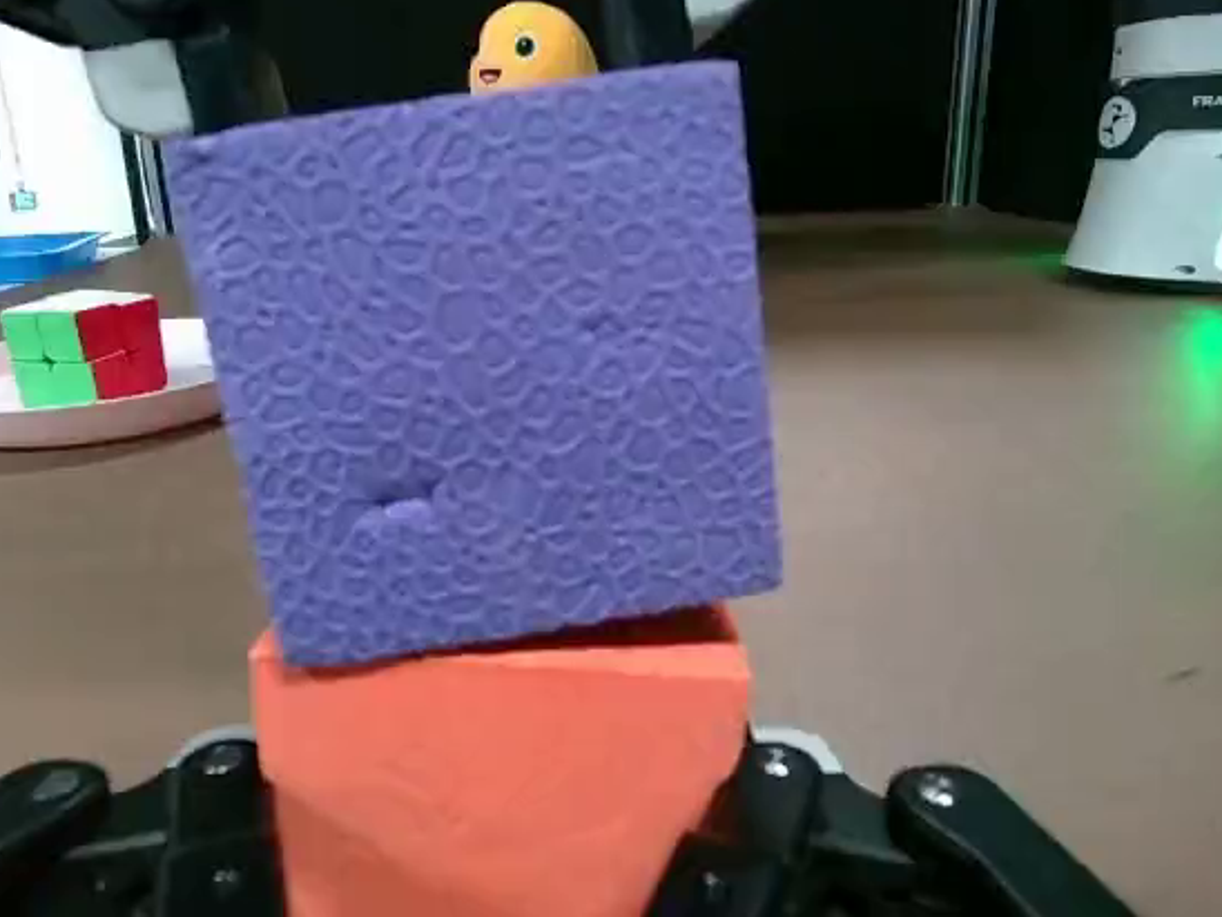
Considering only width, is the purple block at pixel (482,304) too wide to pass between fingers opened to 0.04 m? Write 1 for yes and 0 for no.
1
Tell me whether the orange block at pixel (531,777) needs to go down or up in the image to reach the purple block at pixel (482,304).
Up
